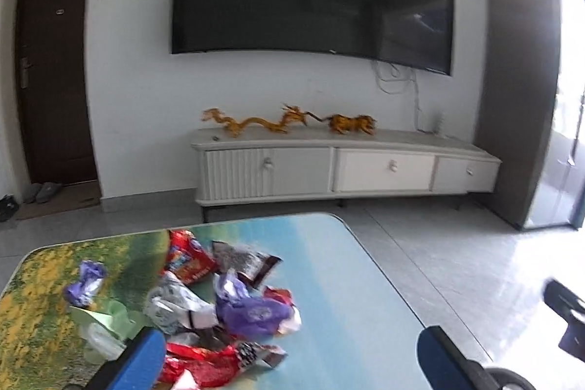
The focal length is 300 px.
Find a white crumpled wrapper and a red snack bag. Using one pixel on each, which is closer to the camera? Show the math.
White crumpled wrapper: at (171, 305), depth ≈ 25.6 cm
Red snack bag: at (188, 258), depth ≈ 37.1 cm
Comparison: 25.6 < 37.1
Answer: white crumpled wrapper
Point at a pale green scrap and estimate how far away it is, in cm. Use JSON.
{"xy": [110, 322], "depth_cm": 23.9}
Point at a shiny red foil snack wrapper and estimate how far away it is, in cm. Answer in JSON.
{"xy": [203, 363], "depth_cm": 24.8}
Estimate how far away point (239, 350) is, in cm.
26.3
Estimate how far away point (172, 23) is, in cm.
104.1
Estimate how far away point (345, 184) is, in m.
1.467
